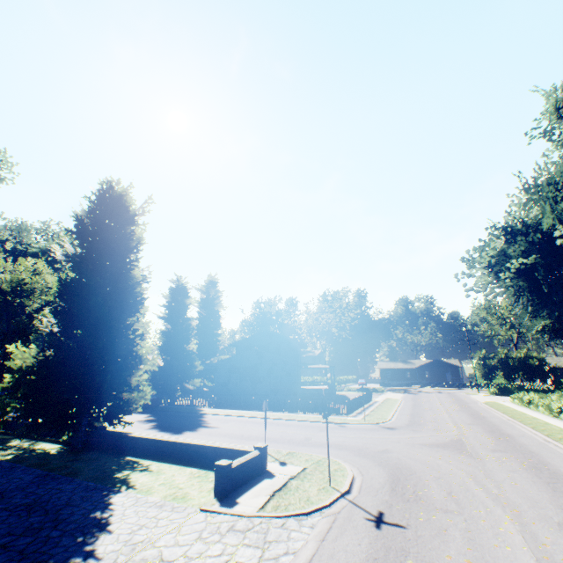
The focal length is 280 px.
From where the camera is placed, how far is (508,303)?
65.4ft

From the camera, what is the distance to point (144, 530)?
23.4 ft

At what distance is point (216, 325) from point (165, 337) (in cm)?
2881

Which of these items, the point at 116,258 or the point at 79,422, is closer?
the point at 79,422

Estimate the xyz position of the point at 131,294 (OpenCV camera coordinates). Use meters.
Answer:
(-9.06, 0.77, 17.00)

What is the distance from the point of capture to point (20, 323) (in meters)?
25.8

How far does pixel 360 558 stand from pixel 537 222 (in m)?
22.3

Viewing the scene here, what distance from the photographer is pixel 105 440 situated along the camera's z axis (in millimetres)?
14984

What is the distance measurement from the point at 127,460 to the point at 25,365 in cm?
744

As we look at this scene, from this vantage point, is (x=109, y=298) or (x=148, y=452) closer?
(x=148, y=452)

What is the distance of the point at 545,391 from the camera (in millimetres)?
42500

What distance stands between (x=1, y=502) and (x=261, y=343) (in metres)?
37.5

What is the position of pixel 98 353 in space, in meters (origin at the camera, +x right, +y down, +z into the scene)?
(-9.70, 3.81, 14.95)

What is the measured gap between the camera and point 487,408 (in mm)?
29453

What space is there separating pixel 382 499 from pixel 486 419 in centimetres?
2023

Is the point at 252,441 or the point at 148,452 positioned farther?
the point at 252,441

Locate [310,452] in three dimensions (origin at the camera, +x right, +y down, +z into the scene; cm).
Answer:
(141, 842, 1385)

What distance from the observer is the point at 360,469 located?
11.4 meters

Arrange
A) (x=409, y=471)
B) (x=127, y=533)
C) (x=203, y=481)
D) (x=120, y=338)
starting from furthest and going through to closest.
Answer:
(x=120, y=338)
(x=409, y=471)
(x=203, y=481)
(x=127, y=533)

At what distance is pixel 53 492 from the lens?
9.47 m

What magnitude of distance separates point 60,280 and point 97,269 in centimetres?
198

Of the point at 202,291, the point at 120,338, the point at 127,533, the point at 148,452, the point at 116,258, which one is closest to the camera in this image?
the point at 127,533

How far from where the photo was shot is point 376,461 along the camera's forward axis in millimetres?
12430
